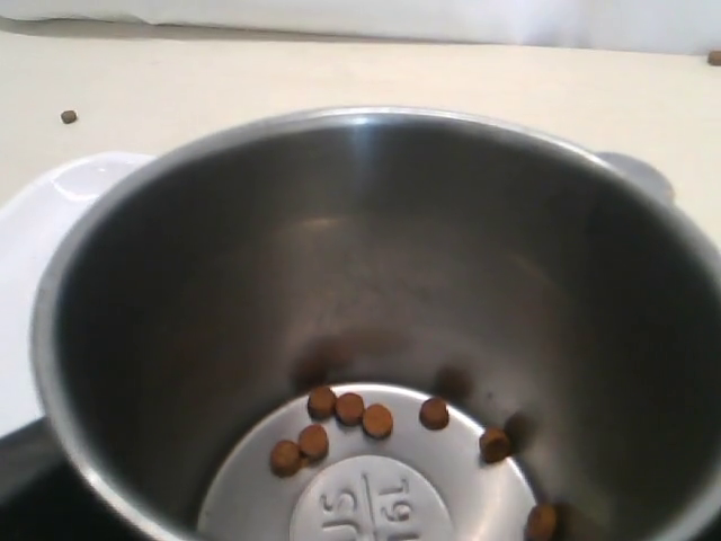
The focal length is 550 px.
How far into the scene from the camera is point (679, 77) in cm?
26.6

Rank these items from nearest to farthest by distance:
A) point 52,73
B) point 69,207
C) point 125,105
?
point 69,207
point 125,105
point 52,73

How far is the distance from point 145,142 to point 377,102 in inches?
4.58

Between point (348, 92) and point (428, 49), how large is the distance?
5.9 cm

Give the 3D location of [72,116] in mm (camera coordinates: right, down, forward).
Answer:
(-154, -70, 300)

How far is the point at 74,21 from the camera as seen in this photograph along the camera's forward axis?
0.400 m

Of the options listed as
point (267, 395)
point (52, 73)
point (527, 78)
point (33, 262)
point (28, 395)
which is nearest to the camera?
point (267, 395)

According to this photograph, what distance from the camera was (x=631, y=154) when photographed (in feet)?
0.750

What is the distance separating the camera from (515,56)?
29.6cm

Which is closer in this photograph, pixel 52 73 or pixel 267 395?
pixel 267 395

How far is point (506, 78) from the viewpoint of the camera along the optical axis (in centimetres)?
28.1

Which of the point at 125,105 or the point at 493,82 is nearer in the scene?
the point at 493,82

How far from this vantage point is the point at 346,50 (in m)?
0.324

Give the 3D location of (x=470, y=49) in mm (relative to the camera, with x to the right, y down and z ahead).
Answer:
(61, -110, 308)

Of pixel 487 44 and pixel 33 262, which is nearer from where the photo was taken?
pixel 33 262

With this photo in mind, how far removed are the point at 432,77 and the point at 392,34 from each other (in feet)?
0.166

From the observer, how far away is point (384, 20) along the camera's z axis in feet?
1.048

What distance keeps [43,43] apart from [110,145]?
168mm

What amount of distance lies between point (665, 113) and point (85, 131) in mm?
281

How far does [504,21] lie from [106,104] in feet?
0.728

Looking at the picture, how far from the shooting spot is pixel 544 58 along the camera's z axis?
0.292 m

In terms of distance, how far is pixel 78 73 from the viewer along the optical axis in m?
0.341

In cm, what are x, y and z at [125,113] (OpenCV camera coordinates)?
(-12.6, -7.2, 30.0)
